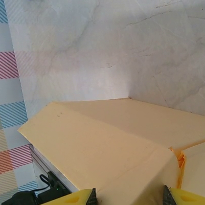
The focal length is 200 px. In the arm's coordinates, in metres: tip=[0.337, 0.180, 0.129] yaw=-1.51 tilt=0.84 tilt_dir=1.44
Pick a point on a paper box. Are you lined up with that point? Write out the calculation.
Paper box: at (119, 146)
Where the gripper would land if lowered vertically: (130, 199)
Offset right in the picture ~ -0.028 m
Offset up in the picture ~ 0.012 m
Picture right, in the arm's axes = (cos(yaw), sin(yaw)) = (cos(-1.51), sin(-1.51)) = (0.061, -0.998)
Picture up, in the arm's axes = (-sin(yaw), cos(yaw)) = (0.998, 0.061)
Move = offset right * picture right + offset up * picture up = -0.028 * (0.061, -0.998) + 0.012 * (0.998, 0.061) = (0.010, 0.029) m
Target = tip + move = (0.337, 0.180) + (0.010, 0.029) = (0.347, 0.209) m
Distance to move = sqrt(0.010**2 + 0.029**2) = 0.031 m
Lined up (within 0.02 m)? 0.031 >= 0.02, so no
